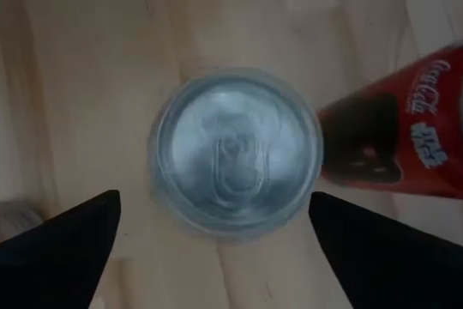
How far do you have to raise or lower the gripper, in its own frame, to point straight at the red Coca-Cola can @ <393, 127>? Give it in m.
Shift 0.028 m up.

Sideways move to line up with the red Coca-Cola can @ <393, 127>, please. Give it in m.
0.073 m to the right, approximately.

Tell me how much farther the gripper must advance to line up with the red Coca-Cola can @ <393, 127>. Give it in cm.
About 1.4 cm along the axis.

